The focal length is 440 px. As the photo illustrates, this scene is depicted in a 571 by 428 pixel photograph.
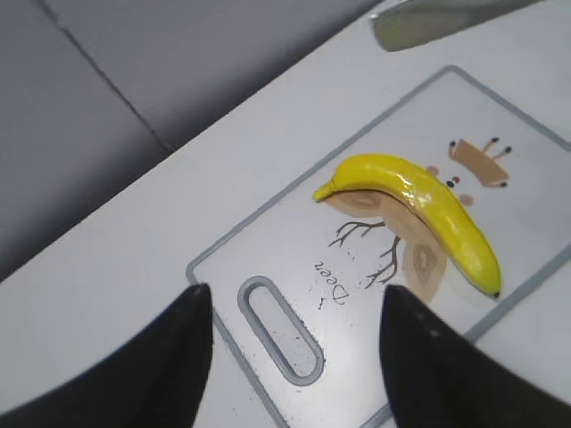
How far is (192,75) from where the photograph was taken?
524 mm

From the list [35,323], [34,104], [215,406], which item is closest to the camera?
[215,406]

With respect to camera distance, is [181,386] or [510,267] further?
[510,267]

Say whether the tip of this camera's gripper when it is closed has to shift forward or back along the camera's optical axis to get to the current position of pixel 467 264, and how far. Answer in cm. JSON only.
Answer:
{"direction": "forward", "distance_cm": 24.1}

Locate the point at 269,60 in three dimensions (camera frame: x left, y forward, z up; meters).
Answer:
(0.023, 0.572, 0.185)

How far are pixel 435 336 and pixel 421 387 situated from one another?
0.41 inches

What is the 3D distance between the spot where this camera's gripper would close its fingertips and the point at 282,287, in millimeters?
310

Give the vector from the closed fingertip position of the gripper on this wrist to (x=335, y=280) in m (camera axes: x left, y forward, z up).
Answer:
(-0.043, 0.293, -0.042)

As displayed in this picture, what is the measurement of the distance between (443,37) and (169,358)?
49.2cm

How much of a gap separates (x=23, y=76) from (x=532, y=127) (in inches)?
18.96

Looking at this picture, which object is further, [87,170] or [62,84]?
[87,170]

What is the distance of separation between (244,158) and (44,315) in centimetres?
28.5

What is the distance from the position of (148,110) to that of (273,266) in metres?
0.246

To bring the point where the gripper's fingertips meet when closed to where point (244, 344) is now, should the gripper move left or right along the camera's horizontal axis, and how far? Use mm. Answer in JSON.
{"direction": "left", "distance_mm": 42}

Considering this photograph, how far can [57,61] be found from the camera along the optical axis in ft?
1.392

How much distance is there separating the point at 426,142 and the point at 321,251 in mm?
152

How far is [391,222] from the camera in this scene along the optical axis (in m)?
0.418

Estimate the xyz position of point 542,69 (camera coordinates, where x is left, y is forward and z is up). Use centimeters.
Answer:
(-25.3, 43.8, 13.2)

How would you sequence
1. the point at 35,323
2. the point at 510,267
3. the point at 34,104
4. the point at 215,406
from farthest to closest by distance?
1. the point at 35,323
2. the point at 34,104
3. the point at 215,406
4. the point at 510,267

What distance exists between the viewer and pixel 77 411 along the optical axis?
0.209 feet

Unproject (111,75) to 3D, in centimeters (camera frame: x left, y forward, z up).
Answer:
(18.6, 46.6, 13.4)

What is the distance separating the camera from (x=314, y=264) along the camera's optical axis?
1.395 ft

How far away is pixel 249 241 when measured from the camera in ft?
1.493

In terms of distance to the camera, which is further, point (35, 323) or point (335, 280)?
point (35, 323)

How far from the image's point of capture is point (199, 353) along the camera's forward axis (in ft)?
0.348

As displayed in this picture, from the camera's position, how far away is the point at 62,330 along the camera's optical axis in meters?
0.482

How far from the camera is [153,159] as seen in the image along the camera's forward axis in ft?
1.896
